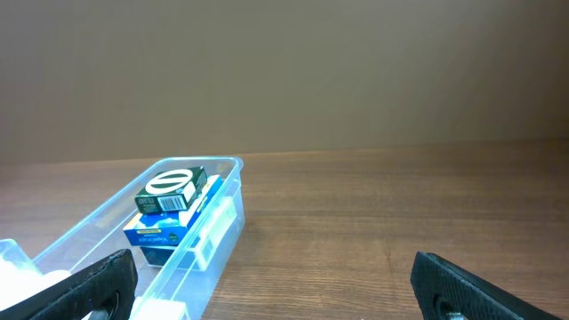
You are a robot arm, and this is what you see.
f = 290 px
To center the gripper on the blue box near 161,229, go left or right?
left
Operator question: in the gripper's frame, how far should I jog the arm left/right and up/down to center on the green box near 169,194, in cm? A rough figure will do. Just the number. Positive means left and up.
(+13, -10)
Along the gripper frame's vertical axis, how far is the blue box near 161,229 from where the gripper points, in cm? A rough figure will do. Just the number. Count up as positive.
-13
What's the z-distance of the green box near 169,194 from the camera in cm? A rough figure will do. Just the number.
32
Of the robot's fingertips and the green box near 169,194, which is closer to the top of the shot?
the green box near 169,194
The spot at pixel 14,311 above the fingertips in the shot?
no
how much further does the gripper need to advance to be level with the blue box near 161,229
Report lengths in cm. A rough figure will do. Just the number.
18
